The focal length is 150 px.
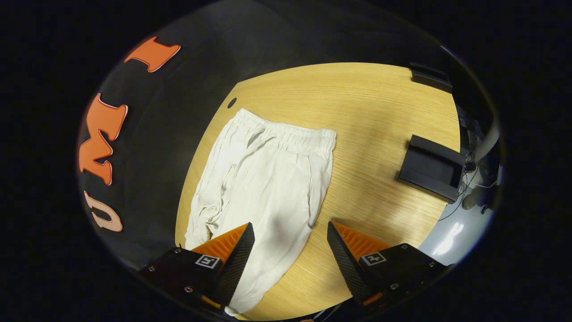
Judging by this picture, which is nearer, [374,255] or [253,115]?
[374,255]

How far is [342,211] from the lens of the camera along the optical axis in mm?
148

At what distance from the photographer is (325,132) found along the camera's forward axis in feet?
0.624

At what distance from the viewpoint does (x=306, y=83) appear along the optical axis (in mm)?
259

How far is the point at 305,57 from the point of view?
20.41 inches

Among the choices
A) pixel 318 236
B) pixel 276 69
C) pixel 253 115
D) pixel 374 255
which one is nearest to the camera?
pixel 374 255

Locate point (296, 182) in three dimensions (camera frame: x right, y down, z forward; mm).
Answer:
(13, 27, 190)

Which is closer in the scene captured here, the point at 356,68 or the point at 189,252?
the point at 189,252

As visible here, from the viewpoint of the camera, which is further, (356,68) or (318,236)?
(356,68)

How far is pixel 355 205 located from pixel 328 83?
240 millimetres

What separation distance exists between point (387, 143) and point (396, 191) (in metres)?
0.065

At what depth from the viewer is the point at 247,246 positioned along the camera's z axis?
4.38 inches

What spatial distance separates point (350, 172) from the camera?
6.19 inches

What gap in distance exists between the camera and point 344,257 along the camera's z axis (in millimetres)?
78

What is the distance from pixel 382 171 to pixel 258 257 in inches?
8.72

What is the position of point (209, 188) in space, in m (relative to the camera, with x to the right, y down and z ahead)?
(-0.214, 0.076, 0.348)

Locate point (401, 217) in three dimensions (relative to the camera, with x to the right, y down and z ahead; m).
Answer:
(0.121, 0.063, 0.105)

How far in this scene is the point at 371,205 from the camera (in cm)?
13.1

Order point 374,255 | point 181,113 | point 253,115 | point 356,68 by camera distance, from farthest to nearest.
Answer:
point 181,113, point 253,115, point 356,68, point 374,255

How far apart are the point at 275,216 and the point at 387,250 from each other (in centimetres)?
15.4

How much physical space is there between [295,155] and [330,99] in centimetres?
12.4

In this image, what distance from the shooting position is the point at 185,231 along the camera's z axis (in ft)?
1.464

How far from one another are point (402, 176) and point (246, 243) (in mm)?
174
